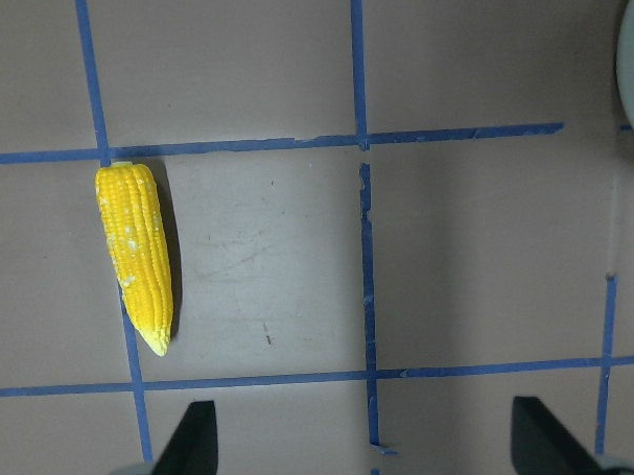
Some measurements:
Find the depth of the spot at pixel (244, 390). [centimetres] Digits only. 50.5
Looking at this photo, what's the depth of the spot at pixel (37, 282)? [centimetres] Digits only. 48.0
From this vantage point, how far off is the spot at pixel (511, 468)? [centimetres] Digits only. 52.2
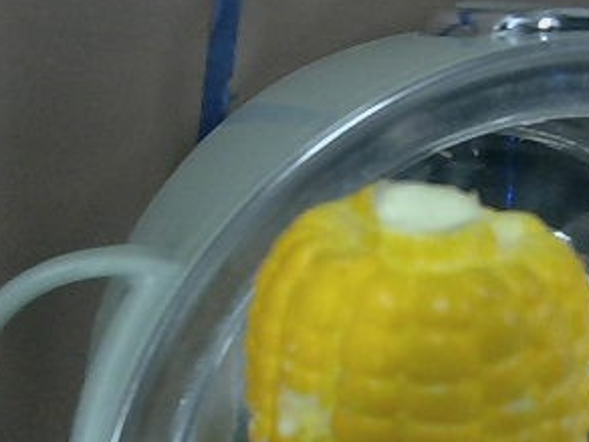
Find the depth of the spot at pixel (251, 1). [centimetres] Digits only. 32.8
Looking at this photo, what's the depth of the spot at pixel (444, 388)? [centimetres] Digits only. 10.7
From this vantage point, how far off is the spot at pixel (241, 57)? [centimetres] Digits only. 33.0
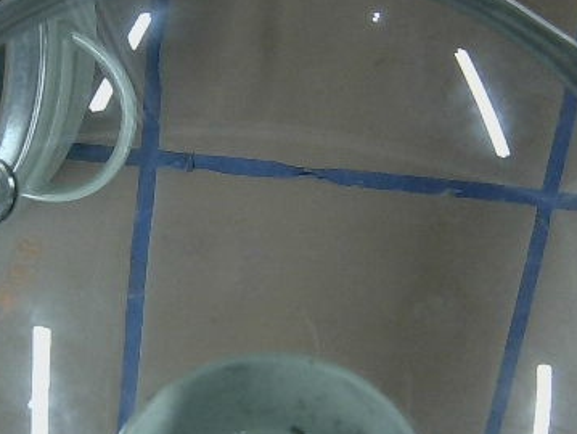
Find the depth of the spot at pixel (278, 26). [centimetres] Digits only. 41.9
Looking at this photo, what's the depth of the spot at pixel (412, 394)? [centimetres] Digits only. 48.4
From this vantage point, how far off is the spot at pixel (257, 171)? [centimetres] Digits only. 43.8
